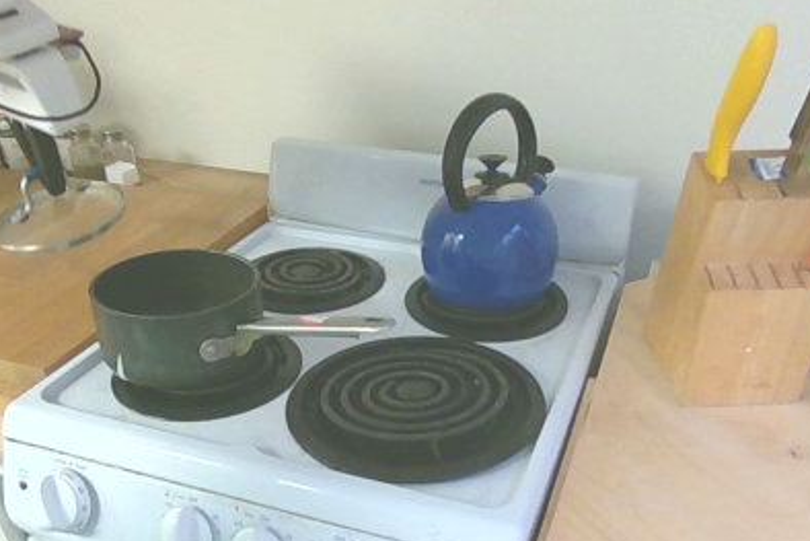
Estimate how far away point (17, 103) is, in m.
0.81
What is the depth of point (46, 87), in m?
0.77
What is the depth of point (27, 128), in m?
0.84
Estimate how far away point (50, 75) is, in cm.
76.5
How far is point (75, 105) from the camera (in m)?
0.79
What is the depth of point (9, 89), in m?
0.80
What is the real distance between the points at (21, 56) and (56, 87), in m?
0.04
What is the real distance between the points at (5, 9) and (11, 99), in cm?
9.0
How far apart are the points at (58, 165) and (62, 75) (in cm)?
14.3
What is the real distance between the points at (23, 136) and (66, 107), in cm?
11.3
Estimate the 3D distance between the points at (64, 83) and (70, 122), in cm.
3.7
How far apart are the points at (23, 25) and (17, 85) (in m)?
0.07
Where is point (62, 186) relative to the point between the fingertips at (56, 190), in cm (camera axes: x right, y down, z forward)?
1.0, -0.3, -0.6
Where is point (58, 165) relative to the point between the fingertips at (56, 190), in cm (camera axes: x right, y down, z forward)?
1.3, -2.2, -2.4
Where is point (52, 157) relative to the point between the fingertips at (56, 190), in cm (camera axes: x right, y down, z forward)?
1.1, -2.8, -3.5
